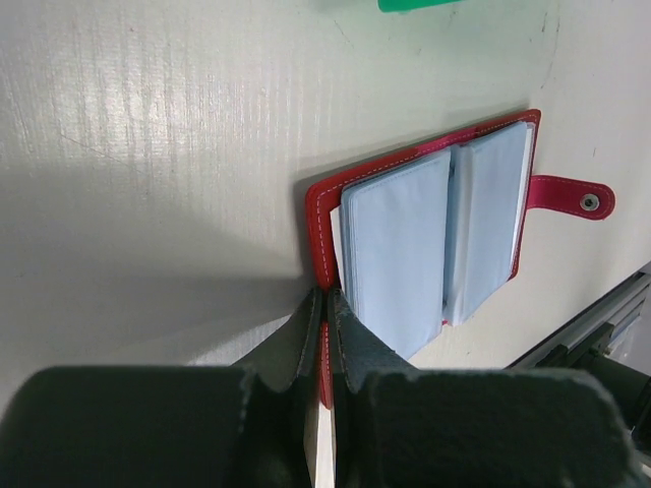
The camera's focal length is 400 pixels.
1. am i right that the point at [217, 105] is further from camera than the point at [513, 312]
Write 1 for yes and 0 for no.
0
2. From the camera's point of view, is the point at [407, 106] more than 3 in away? Write 1 for yes and 0 for no.
1
3. depth of the point at [328, 207]
(in inches)
I'd say 5.3 in.
4. The point at [498, 176] or the point at [94, 147], farther from camera?
That's the point at [498, 176].
5. i need the depth for the point at [383, 293]
(in inches)
6.3 in, roughly.
